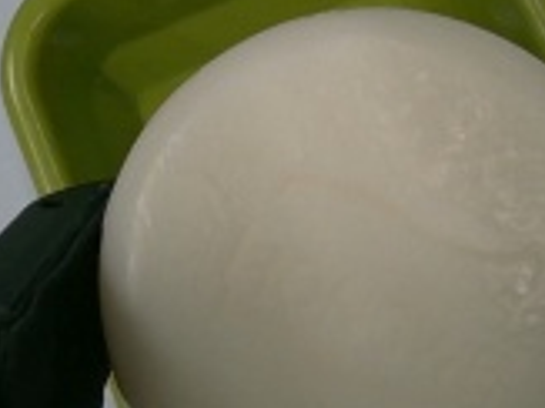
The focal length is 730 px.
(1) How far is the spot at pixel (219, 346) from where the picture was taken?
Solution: 0.076 m
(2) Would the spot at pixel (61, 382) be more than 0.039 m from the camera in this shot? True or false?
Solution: true
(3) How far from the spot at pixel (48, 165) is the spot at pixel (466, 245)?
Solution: 0.075 m
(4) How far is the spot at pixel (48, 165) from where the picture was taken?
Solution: 0.121 m
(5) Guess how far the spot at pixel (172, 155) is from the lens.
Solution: 0.078 m
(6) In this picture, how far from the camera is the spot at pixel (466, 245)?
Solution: 0.073 m
